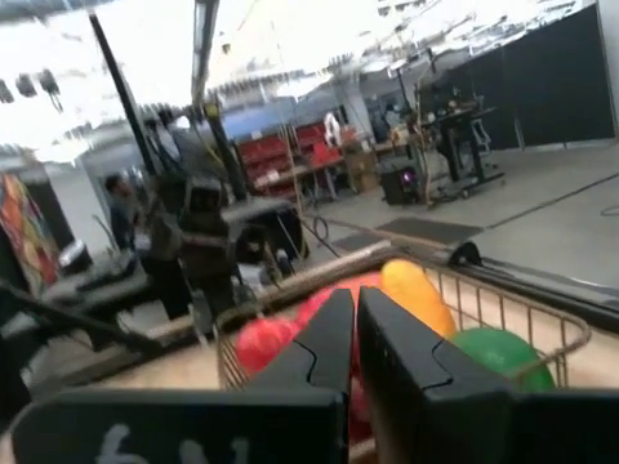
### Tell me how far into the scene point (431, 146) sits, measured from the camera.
5.36 m

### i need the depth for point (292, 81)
5.56 m

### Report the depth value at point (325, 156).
5.71 m

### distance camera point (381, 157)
5.64 m

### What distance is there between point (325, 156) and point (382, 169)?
0.79 m

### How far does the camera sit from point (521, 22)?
5.19 m

